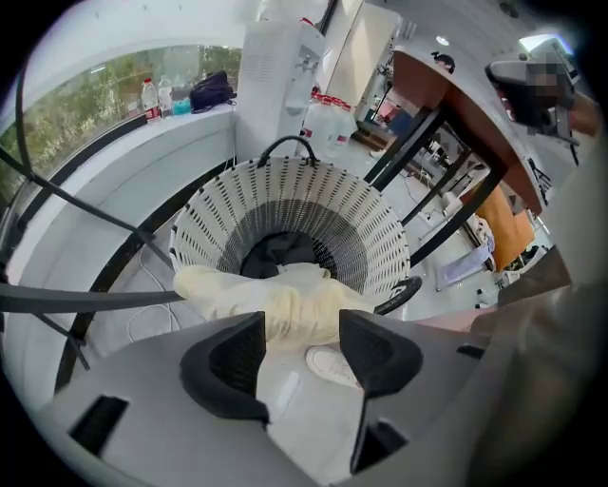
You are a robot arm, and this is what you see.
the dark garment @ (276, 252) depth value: 518mm.
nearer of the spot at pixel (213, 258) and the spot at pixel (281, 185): The spot at pixel (213, 258).
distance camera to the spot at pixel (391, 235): 326mm.
